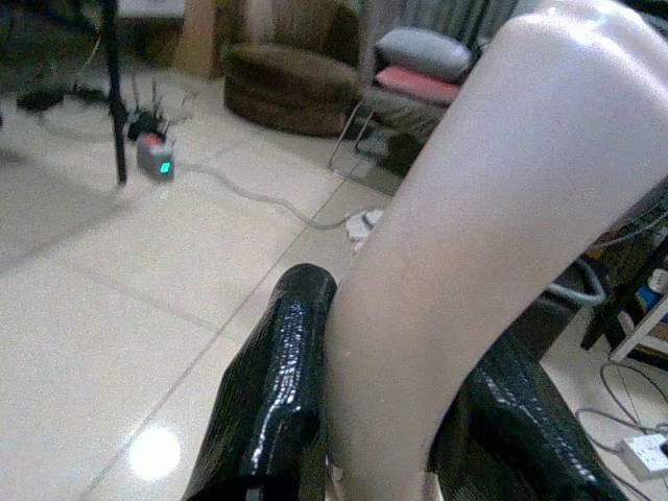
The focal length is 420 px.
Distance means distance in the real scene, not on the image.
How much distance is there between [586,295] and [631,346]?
0.462m

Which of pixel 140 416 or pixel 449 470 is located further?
pixel 140 416

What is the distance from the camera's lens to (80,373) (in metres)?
0.812

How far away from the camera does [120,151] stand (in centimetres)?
131.6

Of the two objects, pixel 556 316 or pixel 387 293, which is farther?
pixel 556 316

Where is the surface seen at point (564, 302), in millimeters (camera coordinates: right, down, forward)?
(460, 115, 844)

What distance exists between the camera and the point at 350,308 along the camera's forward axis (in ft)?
0.211

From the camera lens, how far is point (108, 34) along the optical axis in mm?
1131

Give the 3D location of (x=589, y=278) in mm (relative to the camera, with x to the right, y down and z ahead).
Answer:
(554, 72, 915)

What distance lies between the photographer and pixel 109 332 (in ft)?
2.932

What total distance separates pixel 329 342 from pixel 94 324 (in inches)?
38.89

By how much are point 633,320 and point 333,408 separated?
55.20 inches

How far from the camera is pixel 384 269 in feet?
0.200

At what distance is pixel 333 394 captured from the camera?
2.64 inches

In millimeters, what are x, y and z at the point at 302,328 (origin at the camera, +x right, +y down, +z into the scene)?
(-5, 12, 64)

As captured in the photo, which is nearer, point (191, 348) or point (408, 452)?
point (408, 452)

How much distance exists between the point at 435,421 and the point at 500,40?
2.32 inches

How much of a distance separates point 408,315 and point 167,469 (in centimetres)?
80.4

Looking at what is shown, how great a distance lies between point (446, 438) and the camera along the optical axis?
2.42 inches

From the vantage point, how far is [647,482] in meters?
0.889
